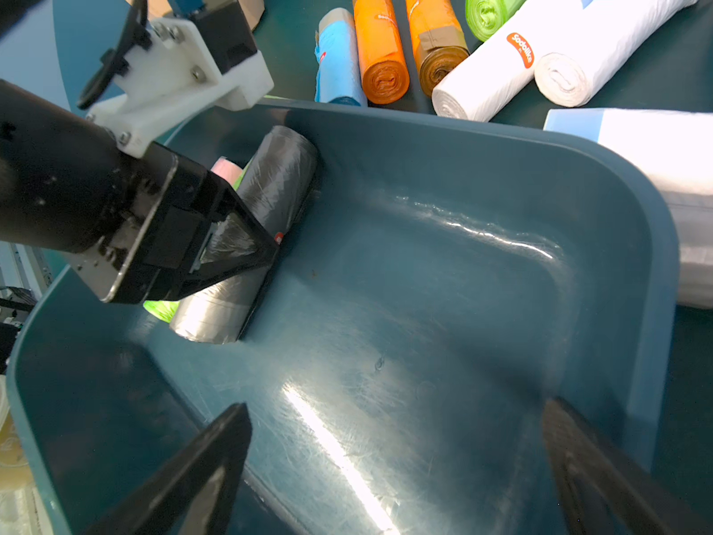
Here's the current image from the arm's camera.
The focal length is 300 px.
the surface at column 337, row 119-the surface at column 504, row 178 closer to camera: the surface at column 504, row 178
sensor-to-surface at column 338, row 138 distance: 8.5 inches
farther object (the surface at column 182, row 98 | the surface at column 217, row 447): the surface at column 182, row 98
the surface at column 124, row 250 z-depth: 5.6 inches
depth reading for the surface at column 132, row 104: 5.9 inches
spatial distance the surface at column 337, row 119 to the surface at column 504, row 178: 4.4 inches
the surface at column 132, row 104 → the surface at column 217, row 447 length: 5.9 inches
